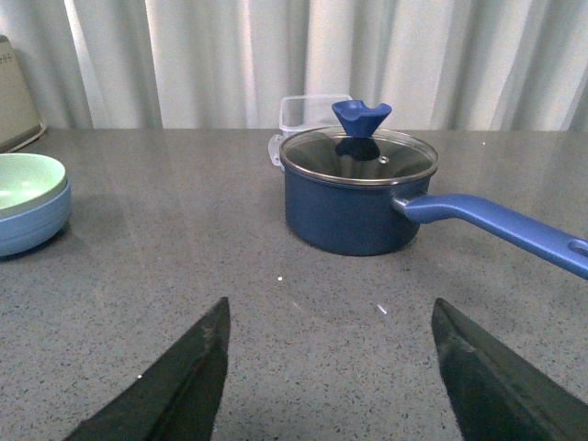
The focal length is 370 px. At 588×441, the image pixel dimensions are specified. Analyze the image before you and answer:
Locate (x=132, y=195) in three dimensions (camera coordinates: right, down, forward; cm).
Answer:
(-22.6, -4.2, 50.9)

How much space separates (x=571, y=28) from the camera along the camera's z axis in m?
0.695

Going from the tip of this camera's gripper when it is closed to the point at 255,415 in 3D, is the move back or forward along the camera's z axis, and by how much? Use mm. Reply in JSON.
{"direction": "forward", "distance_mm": 134}

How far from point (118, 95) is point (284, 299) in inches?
25.32

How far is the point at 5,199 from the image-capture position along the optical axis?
43.1cm

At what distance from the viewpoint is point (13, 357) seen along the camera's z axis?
274 mm

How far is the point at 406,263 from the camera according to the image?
0.372 m

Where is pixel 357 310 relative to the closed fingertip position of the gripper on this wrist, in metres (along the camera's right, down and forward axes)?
(0.047, 0.051, 0.214)

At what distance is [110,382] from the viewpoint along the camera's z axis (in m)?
0.255

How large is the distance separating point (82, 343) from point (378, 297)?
0.813ft

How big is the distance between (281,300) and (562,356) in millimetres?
224

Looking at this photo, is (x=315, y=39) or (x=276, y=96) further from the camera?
(x=276, y=96)

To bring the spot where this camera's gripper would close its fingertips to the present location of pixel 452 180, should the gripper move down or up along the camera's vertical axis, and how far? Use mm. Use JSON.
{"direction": "up", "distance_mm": 90}

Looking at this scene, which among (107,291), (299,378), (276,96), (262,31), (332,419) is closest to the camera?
(332,419)

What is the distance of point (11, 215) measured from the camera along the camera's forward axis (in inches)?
13.64

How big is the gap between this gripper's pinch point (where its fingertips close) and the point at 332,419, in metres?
0.168

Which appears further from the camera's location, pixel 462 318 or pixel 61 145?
pixel 61 145

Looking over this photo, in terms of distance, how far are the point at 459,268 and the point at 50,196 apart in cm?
42.3

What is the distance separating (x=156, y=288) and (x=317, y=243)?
16.5cm

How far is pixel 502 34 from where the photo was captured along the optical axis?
69.2 centimetres

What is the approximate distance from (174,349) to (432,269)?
0.330 metres

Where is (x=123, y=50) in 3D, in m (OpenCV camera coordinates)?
(-0.336, -0.343, 0.714)

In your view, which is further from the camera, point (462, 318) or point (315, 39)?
point (315, 39)

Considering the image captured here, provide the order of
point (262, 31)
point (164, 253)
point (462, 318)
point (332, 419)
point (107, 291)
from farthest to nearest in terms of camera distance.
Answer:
point (262, 31), point (164, 253), point (107, 291), point (332, 419), point (462, 318)

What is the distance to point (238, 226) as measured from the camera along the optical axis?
17.11 inches

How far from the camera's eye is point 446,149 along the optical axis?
66.8 centimetres

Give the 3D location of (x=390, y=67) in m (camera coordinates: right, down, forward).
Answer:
(0.191, -0.312, 0.721)
